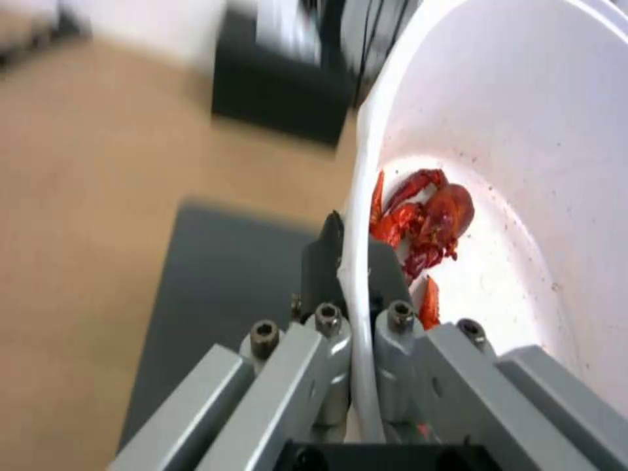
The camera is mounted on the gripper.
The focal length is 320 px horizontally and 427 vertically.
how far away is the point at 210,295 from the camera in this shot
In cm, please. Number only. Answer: 31
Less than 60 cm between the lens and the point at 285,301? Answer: yes
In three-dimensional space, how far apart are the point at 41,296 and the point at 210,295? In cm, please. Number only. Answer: 14
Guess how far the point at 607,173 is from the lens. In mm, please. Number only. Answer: 198
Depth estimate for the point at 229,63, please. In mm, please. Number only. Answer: 442
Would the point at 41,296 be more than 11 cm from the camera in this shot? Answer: yes
